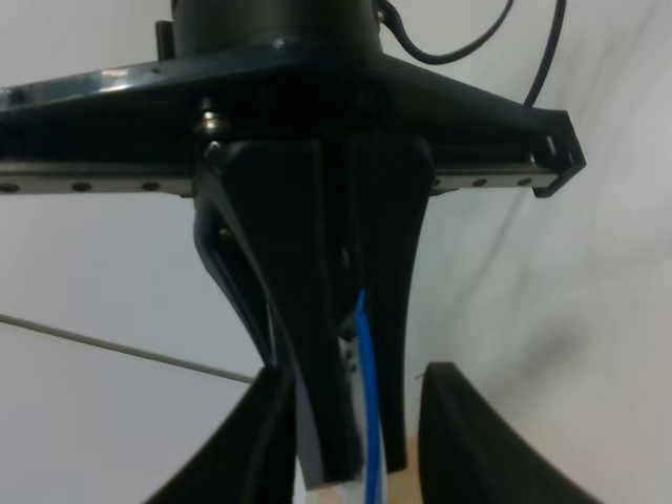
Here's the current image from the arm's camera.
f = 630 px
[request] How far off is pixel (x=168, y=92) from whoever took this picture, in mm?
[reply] 145 mm
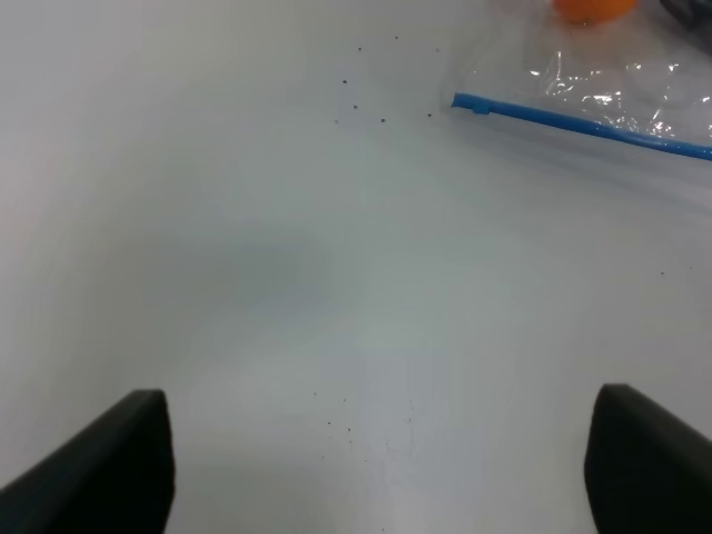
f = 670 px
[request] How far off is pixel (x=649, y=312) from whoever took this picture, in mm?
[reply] 410 mm
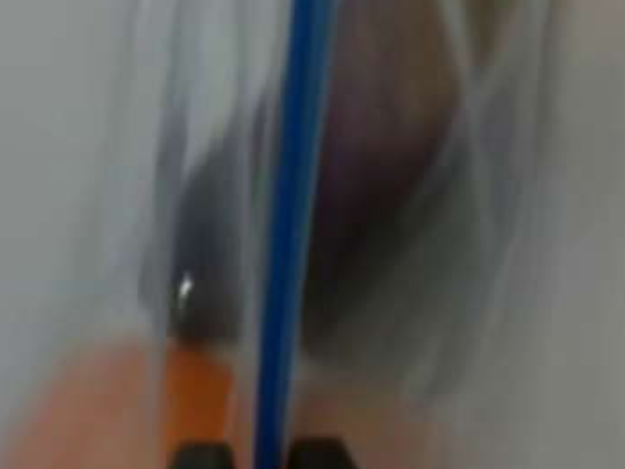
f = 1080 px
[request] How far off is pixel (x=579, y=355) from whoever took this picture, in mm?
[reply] 230 mm
